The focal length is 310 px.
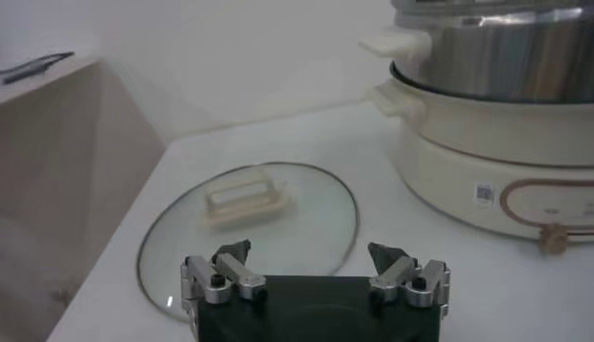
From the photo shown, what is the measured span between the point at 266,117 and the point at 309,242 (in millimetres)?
392

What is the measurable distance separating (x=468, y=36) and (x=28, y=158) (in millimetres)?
874

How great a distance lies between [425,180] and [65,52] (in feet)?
2.220

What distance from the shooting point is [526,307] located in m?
0.250

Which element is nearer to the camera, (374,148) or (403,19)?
(403,19)

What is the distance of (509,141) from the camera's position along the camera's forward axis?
0.252 m

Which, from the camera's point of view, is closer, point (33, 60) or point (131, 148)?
point (33, 60)

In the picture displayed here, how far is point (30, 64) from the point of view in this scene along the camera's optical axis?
51.2 centimetres

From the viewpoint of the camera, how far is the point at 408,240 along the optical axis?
0.329 m

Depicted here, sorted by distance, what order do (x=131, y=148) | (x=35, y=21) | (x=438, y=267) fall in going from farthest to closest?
1. (x=131, y=148)
2. (x=35, y=21)
3. (x=438, y=267)

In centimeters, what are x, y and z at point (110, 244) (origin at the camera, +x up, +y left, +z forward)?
(-9.8, 25.4, 41.0)

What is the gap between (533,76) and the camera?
0.706 feet

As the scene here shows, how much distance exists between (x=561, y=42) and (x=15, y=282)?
128.3 cm

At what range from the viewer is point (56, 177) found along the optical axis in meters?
0.716

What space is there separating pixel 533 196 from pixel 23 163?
0.937 m

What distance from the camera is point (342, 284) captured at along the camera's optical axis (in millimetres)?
157

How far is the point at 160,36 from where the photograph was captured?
0.578 metres

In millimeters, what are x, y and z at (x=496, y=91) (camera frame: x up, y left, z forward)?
(63, -154, 235)

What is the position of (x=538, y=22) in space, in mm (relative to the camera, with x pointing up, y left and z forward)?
(98, -157, 198)

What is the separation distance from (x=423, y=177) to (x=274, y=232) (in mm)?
187

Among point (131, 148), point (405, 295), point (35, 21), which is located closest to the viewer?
point (405, 295)

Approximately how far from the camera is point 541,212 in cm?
26.8

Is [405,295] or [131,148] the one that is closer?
[405,295]
